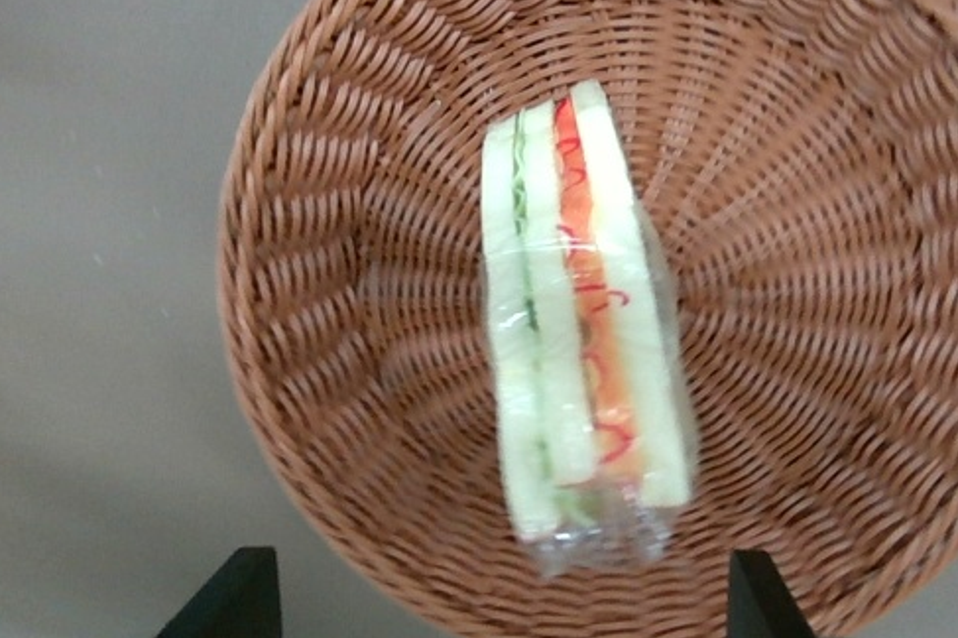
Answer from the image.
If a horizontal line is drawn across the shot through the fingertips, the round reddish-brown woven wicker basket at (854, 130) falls above it.
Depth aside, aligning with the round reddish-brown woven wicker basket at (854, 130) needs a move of 119 millimeters right and 100 millimeters up.
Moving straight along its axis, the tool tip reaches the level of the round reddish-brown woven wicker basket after 134 millimeters.
